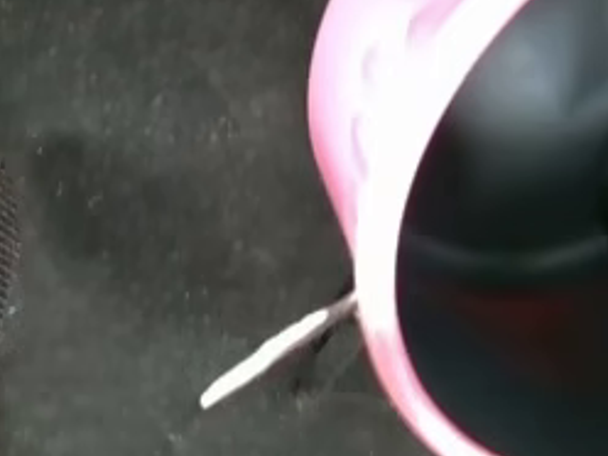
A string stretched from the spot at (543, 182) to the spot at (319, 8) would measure 5.2 centimeters.
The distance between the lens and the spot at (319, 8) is 12.2 centimeters.
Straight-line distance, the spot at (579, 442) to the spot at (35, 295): 9.2 centimeters.
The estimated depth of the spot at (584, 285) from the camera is 14.8 centimeters.
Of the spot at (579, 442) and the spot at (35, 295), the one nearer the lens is the spot at (579, 442).
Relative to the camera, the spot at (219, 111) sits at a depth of 12.7 centimeters.
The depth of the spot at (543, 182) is 14.3 centimeters.
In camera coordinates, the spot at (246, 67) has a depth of 12.4 centimeters.
